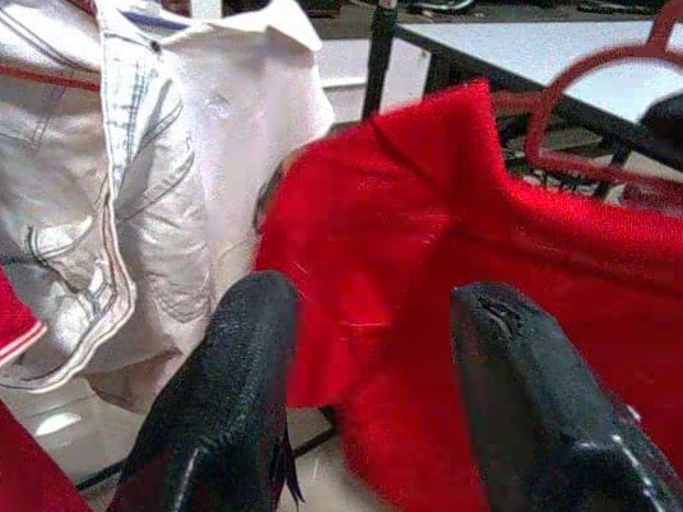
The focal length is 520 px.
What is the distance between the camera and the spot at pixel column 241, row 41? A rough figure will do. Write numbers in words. Forty-four centimetres.
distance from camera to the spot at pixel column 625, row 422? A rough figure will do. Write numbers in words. Six centimetres.
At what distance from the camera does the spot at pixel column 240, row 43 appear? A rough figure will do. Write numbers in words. Forty-four centimetres.
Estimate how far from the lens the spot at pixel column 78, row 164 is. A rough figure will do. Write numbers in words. Thirty-eight centimetres.
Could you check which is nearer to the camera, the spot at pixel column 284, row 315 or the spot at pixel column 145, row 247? The spot at pixel column 284, row 315.
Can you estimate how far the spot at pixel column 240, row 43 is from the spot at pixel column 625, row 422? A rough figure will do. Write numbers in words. Forty-four centimetres.
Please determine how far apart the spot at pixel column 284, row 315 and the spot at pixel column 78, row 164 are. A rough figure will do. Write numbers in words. Thirty-six centimetres.
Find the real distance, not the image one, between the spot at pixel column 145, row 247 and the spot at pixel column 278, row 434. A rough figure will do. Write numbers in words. Thirty-four centimetres.
